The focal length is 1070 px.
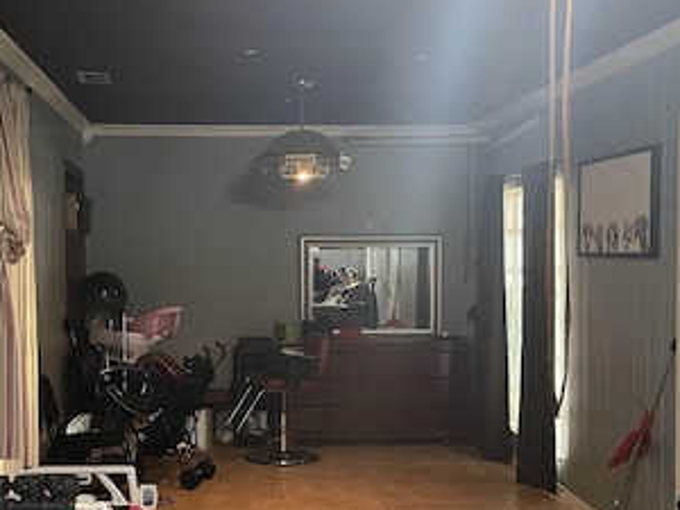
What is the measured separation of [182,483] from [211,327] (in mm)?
2067

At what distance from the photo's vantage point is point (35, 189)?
5967mm

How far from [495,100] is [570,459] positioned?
2.35m

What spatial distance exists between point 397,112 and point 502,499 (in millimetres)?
2796

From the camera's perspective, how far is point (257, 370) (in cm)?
785

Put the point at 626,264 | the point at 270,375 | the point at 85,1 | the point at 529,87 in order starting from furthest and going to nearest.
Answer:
the point at 270,375
the point at 529,87
the point at 626,264
the point at 85,1

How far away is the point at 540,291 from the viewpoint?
6435 millimetres

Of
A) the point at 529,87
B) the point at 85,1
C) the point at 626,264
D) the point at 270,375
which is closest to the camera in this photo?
the point at 85,1

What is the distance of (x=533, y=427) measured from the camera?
21.6 feet

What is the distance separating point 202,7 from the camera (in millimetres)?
4336

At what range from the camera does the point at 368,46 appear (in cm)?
515

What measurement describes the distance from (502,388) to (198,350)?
2.43m

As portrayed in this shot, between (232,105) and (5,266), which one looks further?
(232,105)

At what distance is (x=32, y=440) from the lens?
493 cm

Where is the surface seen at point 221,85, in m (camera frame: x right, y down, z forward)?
(-0.70, -0.99, 6.31)

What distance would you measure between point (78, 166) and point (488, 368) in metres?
3.33

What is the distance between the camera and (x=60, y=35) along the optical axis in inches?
192

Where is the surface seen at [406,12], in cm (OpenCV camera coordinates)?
(27, -98, 441)

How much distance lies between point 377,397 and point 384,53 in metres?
3.42

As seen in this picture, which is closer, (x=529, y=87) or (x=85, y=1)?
(x=85, y=1)

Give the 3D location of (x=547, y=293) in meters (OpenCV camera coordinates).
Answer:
(1.20, 0.23, 6.27)

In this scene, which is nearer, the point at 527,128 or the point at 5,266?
the point at 5,266

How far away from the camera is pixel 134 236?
8.39 metres
